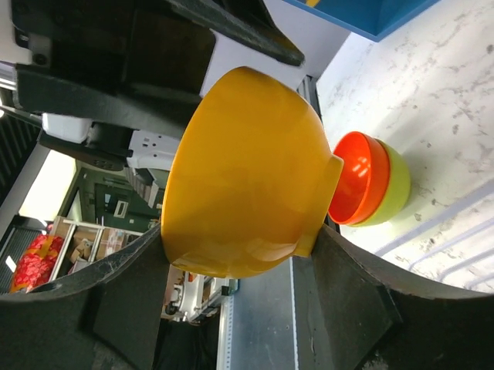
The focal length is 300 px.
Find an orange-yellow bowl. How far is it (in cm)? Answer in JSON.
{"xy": [252, 180], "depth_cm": 11.6}
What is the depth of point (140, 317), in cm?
9.7
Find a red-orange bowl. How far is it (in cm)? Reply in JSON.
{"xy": [353, 149], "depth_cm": 38.0}
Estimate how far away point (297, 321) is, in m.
0.52
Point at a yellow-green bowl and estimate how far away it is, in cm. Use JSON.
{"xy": [395, 198], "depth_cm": 33.1}
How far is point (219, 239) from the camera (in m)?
0.12
